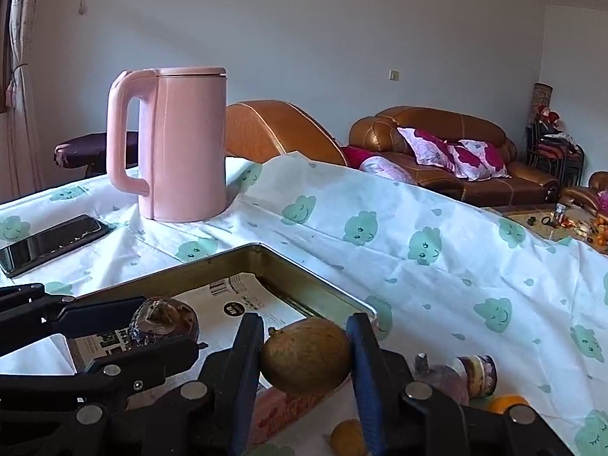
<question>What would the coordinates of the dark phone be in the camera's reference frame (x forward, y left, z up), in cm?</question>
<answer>37.6, 30.6, -0.6</answer>
